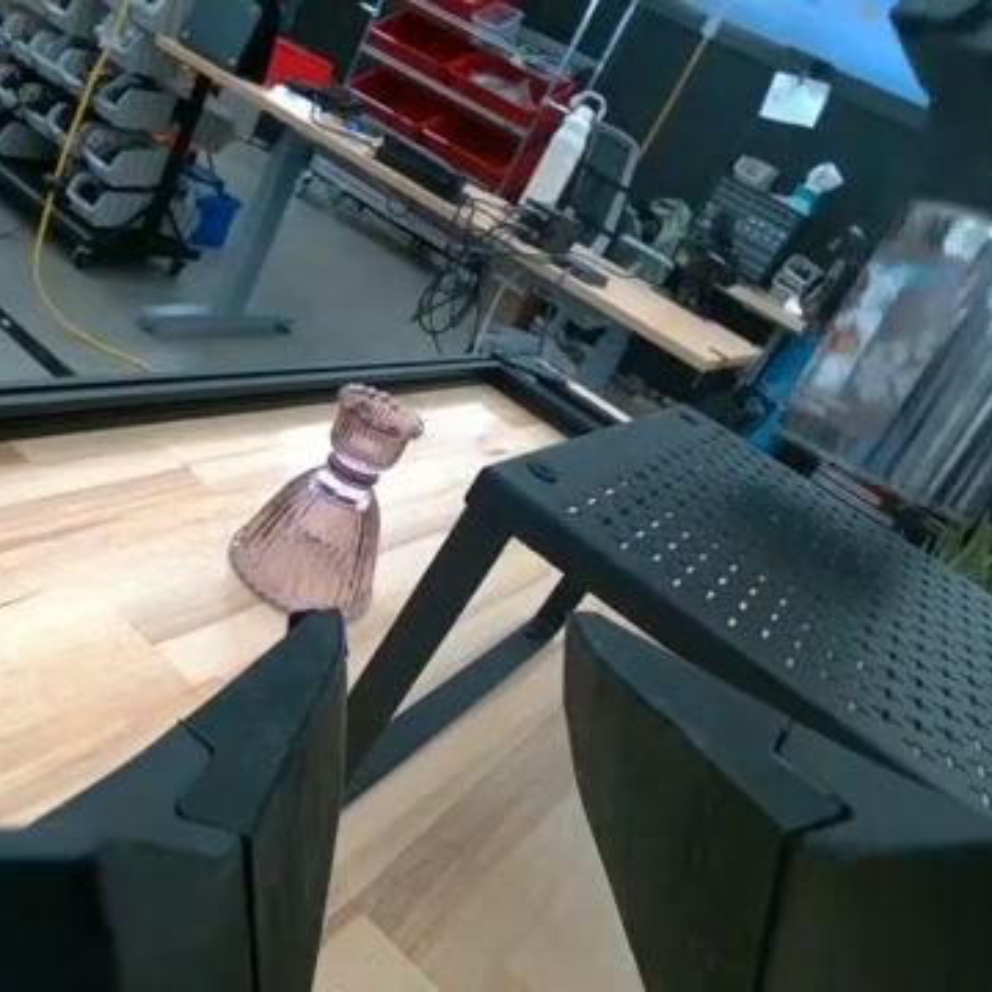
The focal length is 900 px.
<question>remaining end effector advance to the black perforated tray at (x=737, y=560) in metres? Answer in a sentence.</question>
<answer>The approach depth from the fingertips to the black perforated tray is about 0.14 m.</answer>
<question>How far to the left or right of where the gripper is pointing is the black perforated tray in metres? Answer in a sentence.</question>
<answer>The left/right gap between the gripper fingers and the black perforated tray measures 0.09 m right.</answer>
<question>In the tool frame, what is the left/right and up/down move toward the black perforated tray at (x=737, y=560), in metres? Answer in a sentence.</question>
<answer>The in-plane displacement from the gripper axis to the black perforated tray at (x=737, y=560) amounts to 0.09 m right and 0.05 m down.</answer>
